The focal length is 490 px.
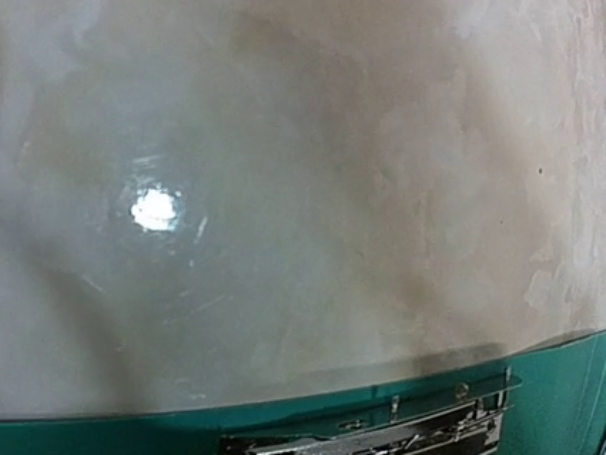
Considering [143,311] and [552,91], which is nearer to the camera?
[143,311]

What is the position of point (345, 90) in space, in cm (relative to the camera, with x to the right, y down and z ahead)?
(0.9, -2.9, 10.0)

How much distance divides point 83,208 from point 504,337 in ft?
0.412

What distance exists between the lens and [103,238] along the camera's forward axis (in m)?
0.078

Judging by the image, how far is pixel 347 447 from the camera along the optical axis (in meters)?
0.110

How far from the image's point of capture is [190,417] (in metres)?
0.090

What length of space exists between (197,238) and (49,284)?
2.8cm

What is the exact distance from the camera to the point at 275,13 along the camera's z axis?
0.294ft

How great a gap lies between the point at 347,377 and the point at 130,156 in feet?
0.226

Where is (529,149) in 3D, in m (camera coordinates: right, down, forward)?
(0.070, -0.024, 0.138)

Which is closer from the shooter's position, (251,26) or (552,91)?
(251,26)

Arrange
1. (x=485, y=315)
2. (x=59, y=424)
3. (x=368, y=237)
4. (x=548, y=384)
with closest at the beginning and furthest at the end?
(x=59, y=424) < (x=368, y=237) < (x=485, y=315) < (x=548, y=384)

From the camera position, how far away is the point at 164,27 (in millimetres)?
79

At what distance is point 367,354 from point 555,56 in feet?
0.382

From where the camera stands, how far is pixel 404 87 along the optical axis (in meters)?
0.108

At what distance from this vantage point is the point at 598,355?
186mm

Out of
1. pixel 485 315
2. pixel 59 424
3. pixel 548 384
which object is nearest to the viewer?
pixel 59 424

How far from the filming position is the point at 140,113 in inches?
3.10

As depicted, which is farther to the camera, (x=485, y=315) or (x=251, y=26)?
(x=485, y=315)

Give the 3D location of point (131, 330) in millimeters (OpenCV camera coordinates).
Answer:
(-30, 19, 82)

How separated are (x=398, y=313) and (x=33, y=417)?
0.084m

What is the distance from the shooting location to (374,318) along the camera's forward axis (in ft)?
0.366

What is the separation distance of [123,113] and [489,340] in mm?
119
